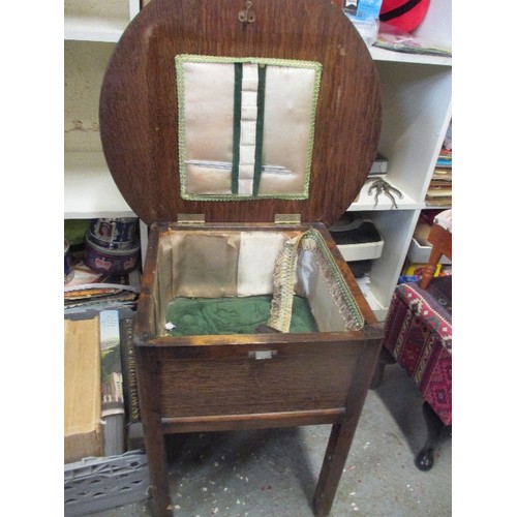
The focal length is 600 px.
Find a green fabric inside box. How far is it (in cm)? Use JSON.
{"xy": [232, 315], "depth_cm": 110.8}
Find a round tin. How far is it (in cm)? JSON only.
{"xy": [111, 259], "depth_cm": 132.6}
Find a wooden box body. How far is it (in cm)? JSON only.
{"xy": [239, 359], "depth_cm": 86.5}
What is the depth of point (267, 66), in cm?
95.3
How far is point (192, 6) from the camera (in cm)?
89.7
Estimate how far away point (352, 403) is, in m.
0.94
